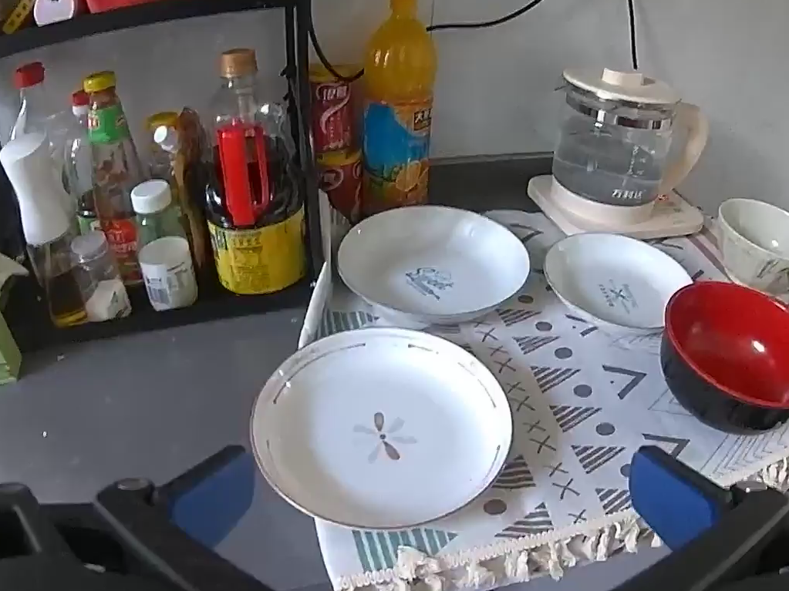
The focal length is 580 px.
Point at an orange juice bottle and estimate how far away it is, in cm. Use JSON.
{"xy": [402, 58], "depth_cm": 57.7}
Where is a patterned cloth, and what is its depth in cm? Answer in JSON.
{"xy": [590, 396], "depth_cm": 50.5}
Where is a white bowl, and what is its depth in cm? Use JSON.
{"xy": [615, 281], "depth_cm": 64.3}
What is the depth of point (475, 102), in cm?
73.1
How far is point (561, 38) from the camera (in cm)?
70.4
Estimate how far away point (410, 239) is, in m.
0.658
